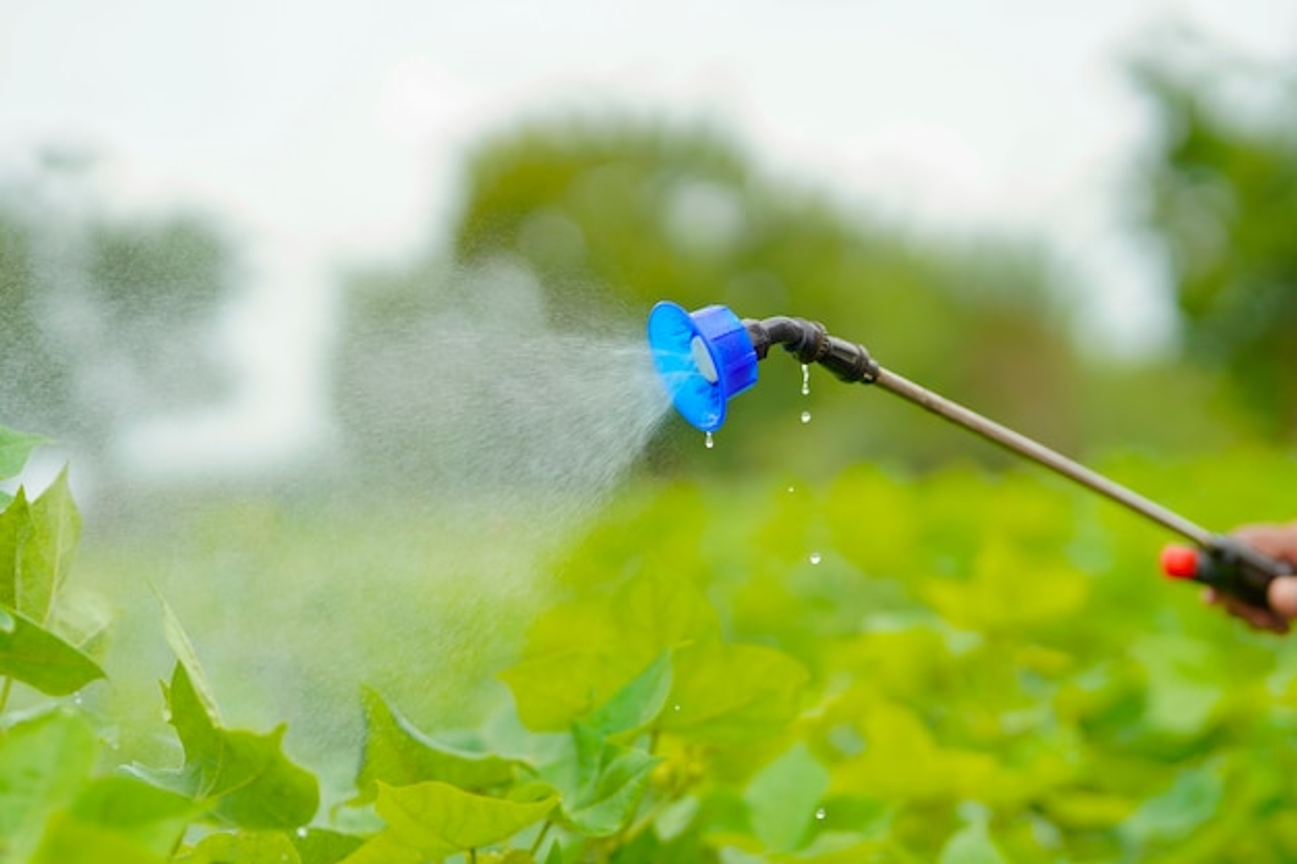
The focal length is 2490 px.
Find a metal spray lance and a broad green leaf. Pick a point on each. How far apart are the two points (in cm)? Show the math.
Metal spray lance: at (730, 371), depth ≈ 139.9 cm
Broad green leaf: at (608, 655), depth ≈ 141.2 cm
Difference in the image plane ≈ 17.5 cm
Depth difference = 141.2 - 139.9 = 1.3 cm
Straight-line distance = sqrt(difference in the image plane^2 + depth difference^2) = sqrt(17.5^2 + 1.3^2) = 17.5 cm
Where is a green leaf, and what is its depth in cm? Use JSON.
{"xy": [235, 767], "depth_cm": 114.7}
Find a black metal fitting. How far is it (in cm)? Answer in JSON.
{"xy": [813, 347], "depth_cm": 148.7}
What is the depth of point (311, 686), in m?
1.442
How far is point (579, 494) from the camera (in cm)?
156.8
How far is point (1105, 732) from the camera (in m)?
1.916
